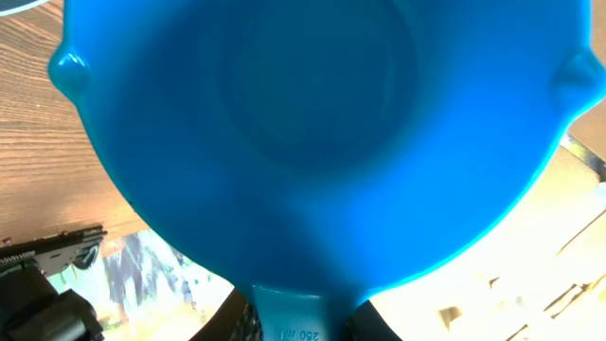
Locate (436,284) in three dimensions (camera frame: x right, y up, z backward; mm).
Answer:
(351, -301, -811)

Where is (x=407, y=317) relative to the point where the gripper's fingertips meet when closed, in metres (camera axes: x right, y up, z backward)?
(0.284, -0.366, -0.738)

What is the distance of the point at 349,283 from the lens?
73 millimetres

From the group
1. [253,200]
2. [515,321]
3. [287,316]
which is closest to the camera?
[287,316]

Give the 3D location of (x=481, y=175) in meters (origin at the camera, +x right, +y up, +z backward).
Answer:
(0.049, -0.001, -0.084)

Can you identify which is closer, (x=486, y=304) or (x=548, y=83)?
(x=548, y=83)

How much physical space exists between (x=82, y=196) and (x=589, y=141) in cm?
100.1

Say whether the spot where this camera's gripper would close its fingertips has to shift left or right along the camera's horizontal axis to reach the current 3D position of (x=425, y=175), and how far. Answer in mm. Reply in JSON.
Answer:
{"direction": "right", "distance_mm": 38}

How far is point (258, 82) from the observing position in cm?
10.4

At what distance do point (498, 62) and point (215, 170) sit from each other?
86 millimetres

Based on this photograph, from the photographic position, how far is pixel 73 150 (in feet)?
1.219

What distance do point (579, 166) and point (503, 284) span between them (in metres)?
0.337

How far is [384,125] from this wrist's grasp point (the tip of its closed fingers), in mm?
57

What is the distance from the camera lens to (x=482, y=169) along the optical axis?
0.084 m

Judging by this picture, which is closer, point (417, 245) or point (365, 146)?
point (417, 245)

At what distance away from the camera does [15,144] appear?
0.310 m

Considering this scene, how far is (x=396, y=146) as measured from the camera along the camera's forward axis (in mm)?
101

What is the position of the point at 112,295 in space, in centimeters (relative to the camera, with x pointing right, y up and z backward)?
(-65.9, -42.7, -104.8)

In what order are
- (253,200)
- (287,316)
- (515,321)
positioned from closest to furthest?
(287,316)
(253,200)
(515,321)

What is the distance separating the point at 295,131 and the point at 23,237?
1.629 feet

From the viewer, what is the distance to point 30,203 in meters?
0.381

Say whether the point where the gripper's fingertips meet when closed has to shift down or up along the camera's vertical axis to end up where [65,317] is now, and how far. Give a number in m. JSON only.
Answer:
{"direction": "down", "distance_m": 0.136}

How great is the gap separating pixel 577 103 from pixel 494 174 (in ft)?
0.079

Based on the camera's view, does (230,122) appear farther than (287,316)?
Yes

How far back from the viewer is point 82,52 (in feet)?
0.239

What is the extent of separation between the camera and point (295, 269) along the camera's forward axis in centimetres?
7.6
